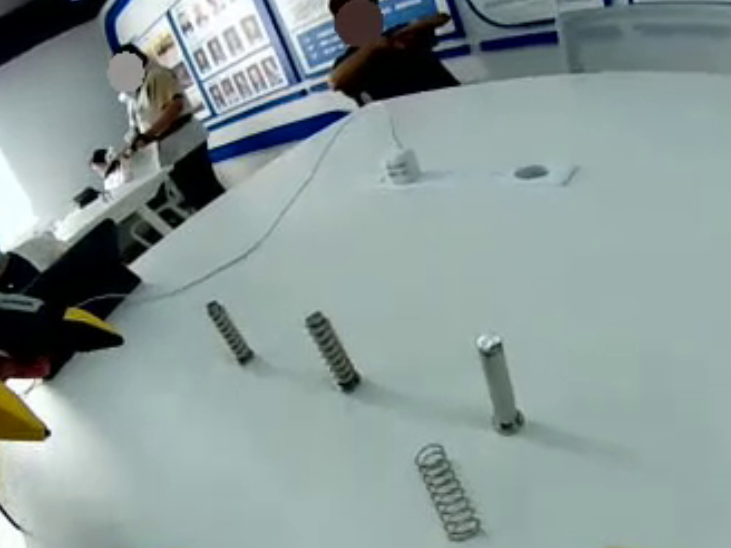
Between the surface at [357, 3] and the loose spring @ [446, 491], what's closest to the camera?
the loose spring @ [446, 491]

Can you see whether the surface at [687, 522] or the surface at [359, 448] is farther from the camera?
the surface at [359, 448]

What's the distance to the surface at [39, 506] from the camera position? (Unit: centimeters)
31.5 centimetres

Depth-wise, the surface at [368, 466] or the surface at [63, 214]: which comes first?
the surface at [368, 466]

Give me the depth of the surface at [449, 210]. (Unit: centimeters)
48.0 centimetres

